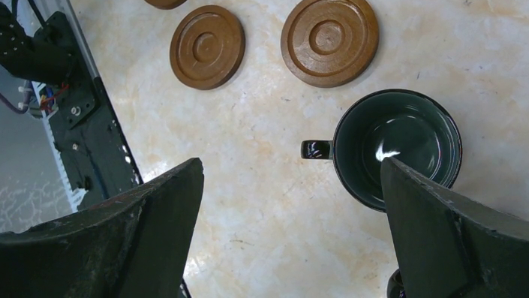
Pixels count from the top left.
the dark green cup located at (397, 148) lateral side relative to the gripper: Right.
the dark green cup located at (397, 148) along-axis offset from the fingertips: 9.7 centimetres.
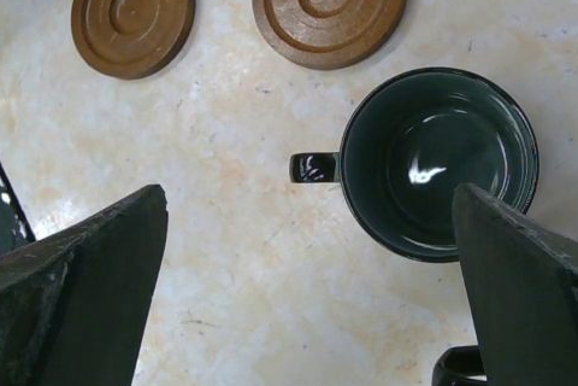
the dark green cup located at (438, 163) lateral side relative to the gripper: Right.
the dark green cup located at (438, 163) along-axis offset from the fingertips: 10.5 centimetres.
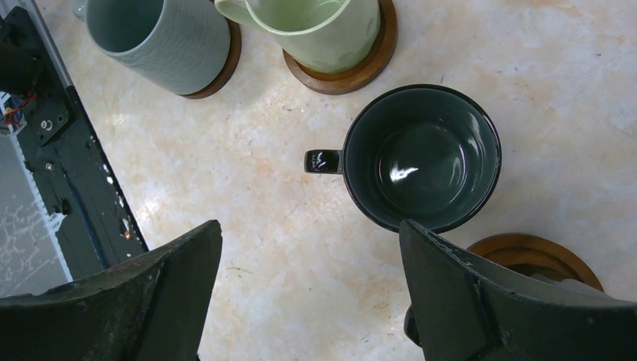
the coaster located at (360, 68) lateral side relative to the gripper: Right.
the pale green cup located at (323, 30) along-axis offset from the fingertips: 13.4 centimetres.
